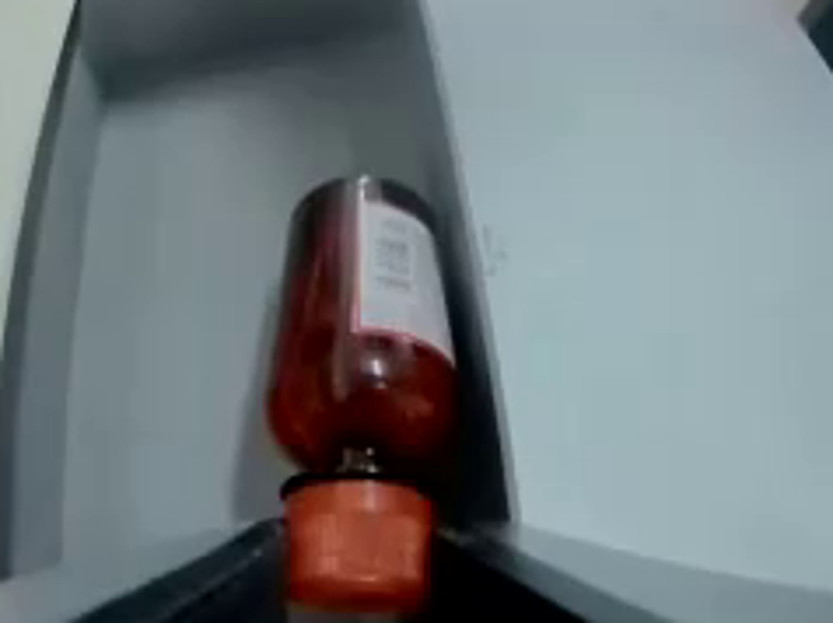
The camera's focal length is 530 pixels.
Is the bottle's width under 10 cm? Answer yes or no.

yes

What depth does the camera see the bottle at? Roughly is fine. Answer in a sentence.

The distance from the camera to the bottle is 12 cm.

Longest side of the bottle — how long? Roughly is fine. Answer in a sentence.

The overall length of the bottle works out to 10 cm.

